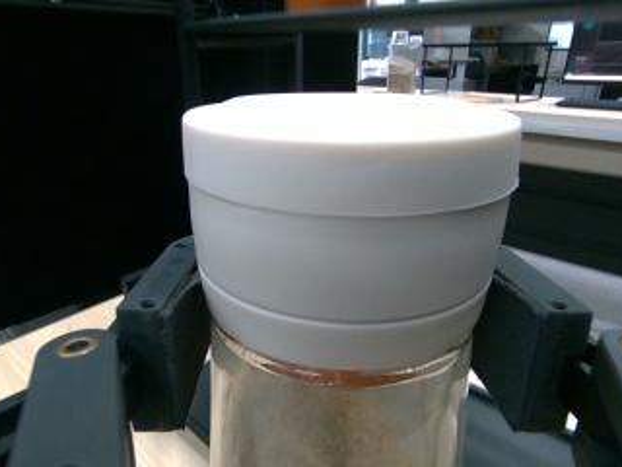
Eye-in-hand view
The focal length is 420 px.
### Is the jar @ <341, 419> or the spot at <49, 230> the nearer one?
jar @ <341, 419>

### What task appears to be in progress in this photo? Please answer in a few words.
Gripping a lidded glass container

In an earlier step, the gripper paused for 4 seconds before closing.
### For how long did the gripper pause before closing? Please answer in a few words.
4 seconds

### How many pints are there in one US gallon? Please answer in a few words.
Eight pints

### Determine the distance from the spot at <414, 431> to the jar @ <341, 419>. Give it in millimetres. A rough figure will do. Just the number.
14

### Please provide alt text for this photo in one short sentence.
A robotic gripper holds a glass jar with a white lid in an indoor workspace.

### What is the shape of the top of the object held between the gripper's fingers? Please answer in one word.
Round

### In this picture, how far from the camera is the spot at <156, 283> in millimetres? A rough figure will do. Just the number.
78

### Which sits in front relative to the camera, the spot at <558, 205> or the spot at <414, 431>?
spot at <414, 431>

